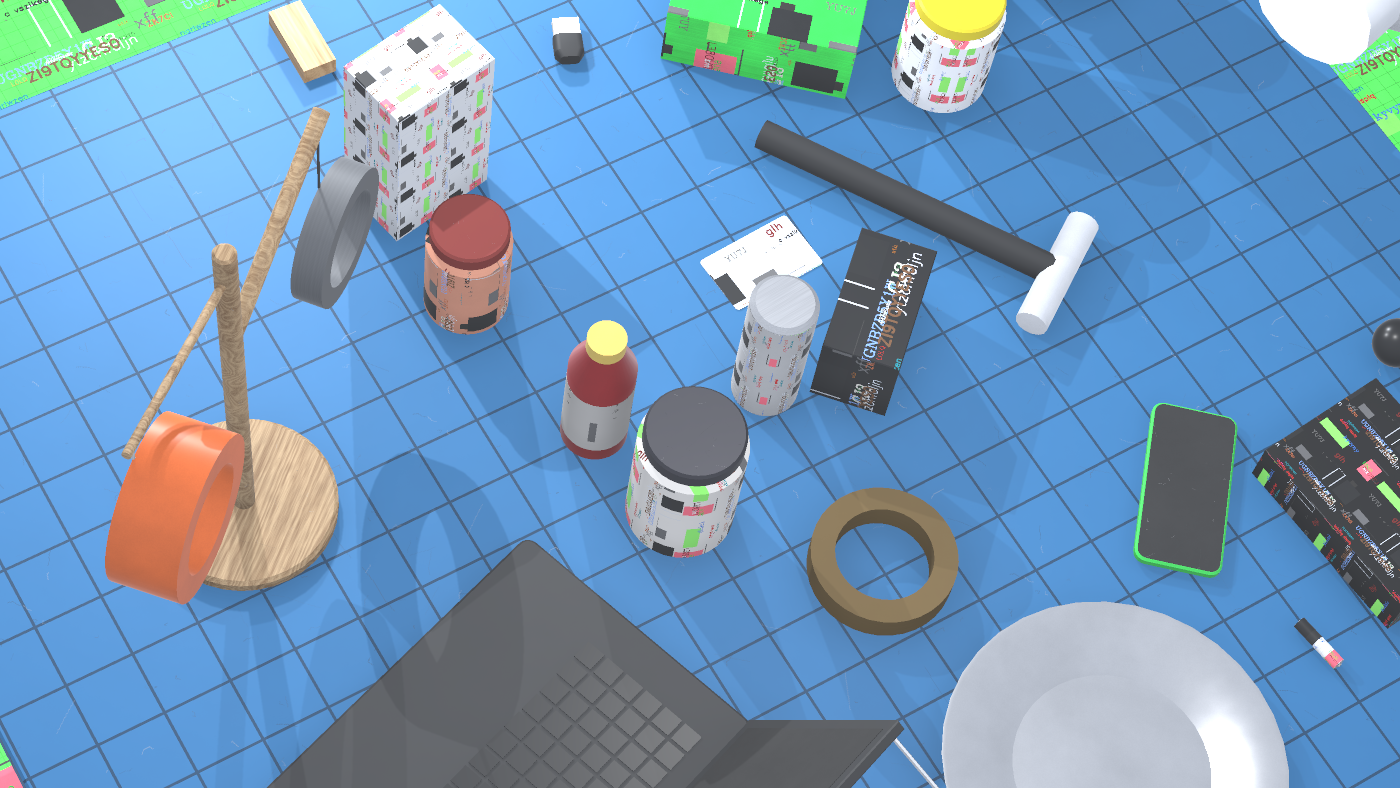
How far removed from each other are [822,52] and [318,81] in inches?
16.29

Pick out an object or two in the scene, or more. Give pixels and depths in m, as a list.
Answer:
- bottle [599,392]: 2.123 m
- can [774,344]: 2.145 m

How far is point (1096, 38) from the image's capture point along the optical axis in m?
2.458

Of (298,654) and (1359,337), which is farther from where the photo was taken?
(1359,337)

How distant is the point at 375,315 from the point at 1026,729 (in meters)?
0.599

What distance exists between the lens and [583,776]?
207.2cm

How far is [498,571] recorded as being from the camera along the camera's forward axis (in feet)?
7.036

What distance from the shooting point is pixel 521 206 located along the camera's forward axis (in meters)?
2.317

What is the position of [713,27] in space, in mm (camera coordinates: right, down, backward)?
(11, -300, -2350)

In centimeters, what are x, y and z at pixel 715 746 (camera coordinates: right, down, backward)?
(1.1, 25.7, -209.5)

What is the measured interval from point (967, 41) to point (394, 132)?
480 mm

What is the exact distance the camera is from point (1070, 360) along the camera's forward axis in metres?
2.299

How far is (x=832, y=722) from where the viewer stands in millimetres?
2001

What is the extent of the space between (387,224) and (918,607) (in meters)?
0.523

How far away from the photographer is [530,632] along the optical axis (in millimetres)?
2123

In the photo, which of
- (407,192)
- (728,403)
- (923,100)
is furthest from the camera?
(923,100)

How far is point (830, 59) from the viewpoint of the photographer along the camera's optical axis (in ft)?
7.732

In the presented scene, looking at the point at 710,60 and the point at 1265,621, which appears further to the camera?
the point at 710,60
